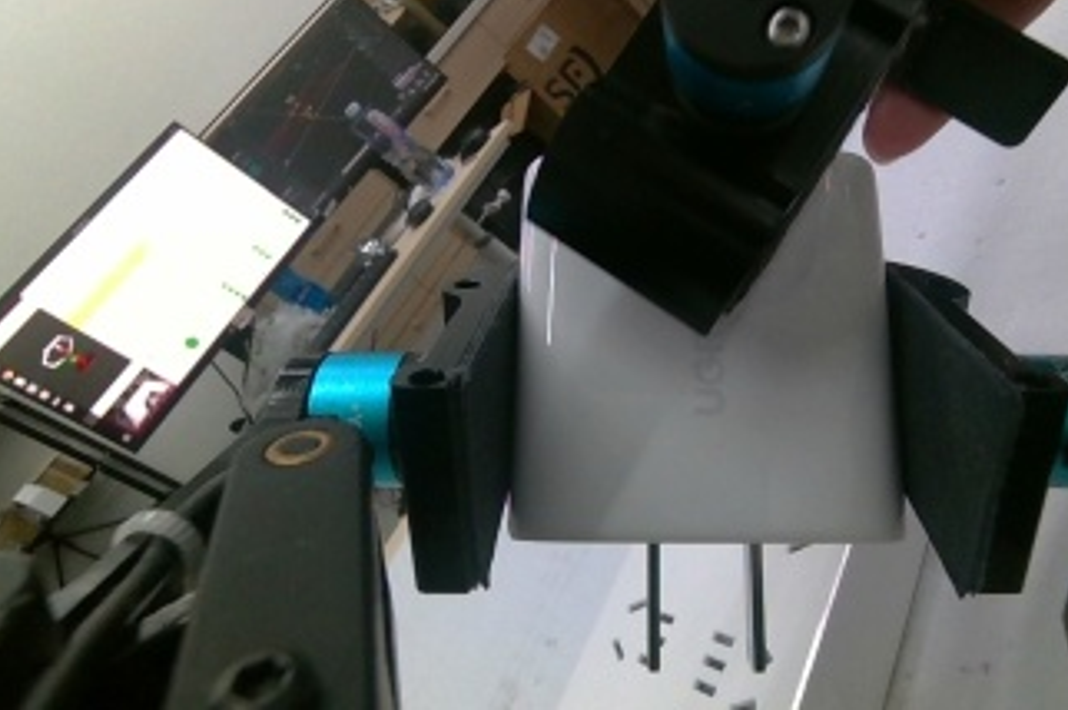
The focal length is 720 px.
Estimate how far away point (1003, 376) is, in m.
0.063
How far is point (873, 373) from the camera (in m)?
0.080
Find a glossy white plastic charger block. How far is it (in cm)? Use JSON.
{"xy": [698, 436], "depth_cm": 7.8}
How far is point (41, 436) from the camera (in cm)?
237.3
